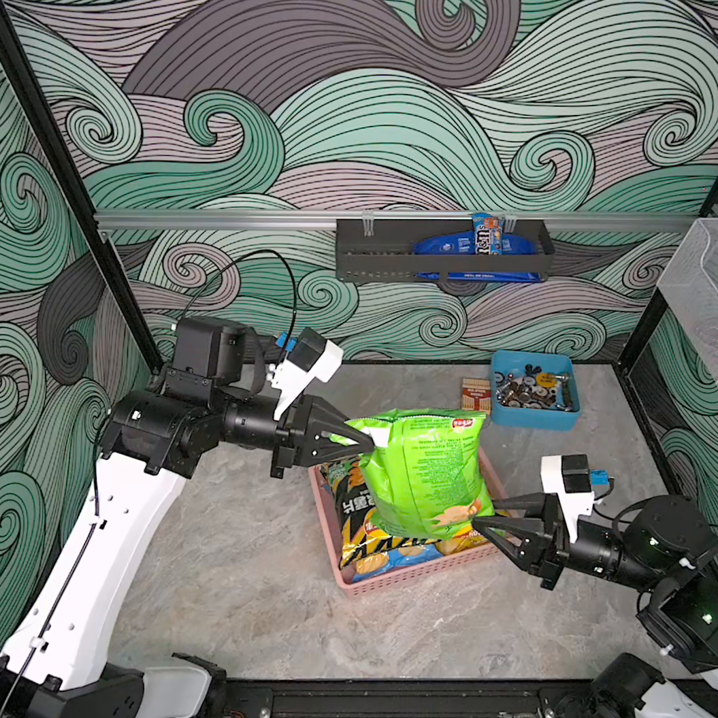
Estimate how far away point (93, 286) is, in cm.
101.5
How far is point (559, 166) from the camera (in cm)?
91.2
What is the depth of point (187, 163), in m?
0.904
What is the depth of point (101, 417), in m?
1.045
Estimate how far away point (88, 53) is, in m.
0.772
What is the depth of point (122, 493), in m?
0.414
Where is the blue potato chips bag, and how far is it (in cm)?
(401, 559), 86.6 cm
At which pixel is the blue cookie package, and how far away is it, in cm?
(452, 243), 94.7 cm
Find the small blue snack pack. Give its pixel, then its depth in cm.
(487, 229), 92.6 cm
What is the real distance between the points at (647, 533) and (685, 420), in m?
0.712
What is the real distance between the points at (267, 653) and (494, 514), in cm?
48.1
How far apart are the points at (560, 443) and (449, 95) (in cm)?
71.9
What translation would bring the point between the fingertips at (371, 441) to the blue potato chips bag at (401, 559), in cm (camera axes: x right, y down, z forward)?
5.4, 23.3, 32.7
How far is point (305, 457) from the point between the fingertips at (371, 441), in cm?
7.3
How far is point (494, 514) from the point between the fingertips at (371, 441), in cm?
17.2
